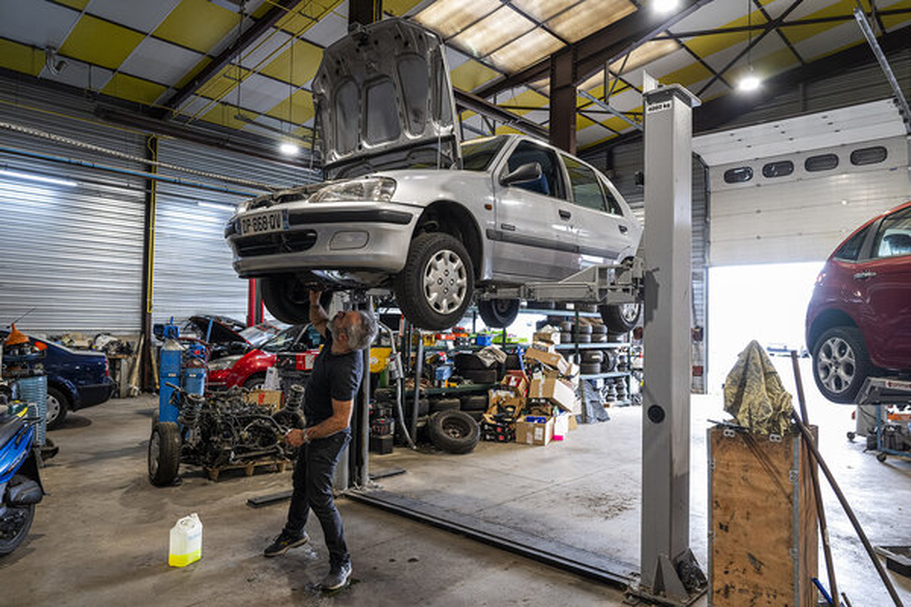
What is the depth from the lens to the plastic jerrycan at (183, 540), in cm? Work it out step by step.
Edge pixels: (186, 515), (184, 567)
Physical span parallel to the image plane ≈ 29.3 cm
Span in pixels = √((186 − 184)² + (567 − 515)²) = 52 px
Focal length ≈ 570 px
Depth = focal length × physical span / span in pixels = 570 × 29.3 / 52 = 321.2 cm
